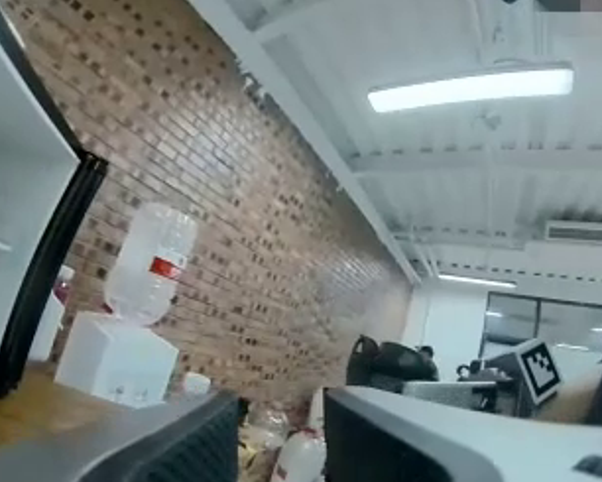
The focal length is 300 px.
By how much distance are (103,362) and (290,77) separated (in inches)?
91.92

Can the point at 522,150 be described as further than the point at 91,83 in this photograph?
Yes

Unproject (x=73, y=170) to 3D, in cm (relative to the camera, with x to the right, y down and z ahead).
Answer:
(-42.2, -13.3, 45.8)

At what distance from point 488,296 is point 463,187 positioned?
2.951 m

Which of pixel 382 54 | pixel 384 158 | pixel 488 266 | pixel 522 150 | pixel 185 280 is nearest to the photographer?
pixel 185 280

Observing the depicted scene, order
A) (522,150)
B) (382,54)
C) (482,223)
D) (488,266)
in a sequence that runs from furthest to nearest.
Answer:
(488,266), (482,223), (522,150), (382,54)

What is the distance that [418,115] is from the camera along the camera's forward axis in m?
2.276

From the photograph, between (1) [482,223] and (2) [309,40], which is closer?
(2) [309,40]

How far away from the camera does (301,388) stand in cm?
264.1

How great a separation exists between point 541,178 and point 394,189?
159.2cm

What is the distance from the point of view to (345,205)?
293.7 cm

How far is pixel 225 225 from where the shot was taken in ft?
5.658

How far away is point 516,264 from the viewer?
4.364 meters

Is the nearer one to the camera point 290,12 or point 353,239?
point 290,12

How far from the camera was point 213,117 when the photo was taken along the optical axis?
1565 mm

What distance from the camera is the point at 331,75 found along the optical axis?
2132 mm

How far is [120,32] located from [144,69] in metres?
0.213

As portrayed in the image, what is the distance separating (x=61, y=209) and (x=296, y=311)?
2.125 meters

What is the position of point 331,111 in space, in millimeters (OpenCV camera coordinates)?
(280, -1150, 2511)

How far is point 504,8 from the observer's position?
4.057 ft

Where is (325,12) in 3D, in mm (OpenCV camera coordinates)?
(163, -1326, 1480)

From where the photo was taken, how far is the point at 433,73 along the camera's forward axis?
1.843 meters

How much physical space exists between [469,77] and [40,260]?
6.156 ft
